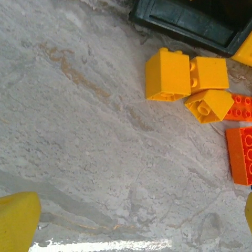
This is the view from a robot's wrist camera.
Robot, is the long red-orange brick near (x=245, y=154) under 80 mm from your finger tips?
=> no
